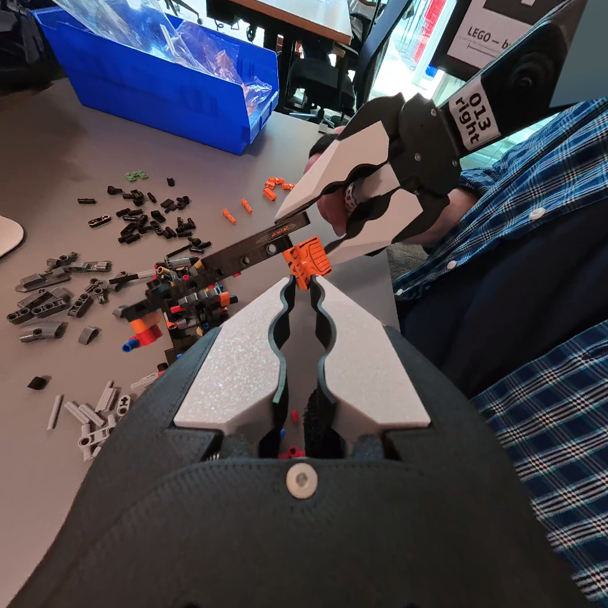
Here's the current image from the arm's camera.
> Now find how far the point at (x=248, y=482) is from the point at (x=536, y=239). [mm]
approximately 278 millimetres
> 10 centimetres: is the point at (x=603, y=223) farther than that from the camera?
yes
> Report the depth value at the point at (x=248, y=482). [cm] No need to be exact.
approximately 5 centimetres
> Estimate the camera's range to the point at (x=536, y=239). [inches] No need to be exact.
approximately 8 inches
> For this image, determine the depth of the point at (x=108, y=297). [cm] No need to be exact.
approximately 25 centimetres
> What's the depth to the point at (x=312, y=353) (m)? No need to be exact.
approximately 0.27 metres
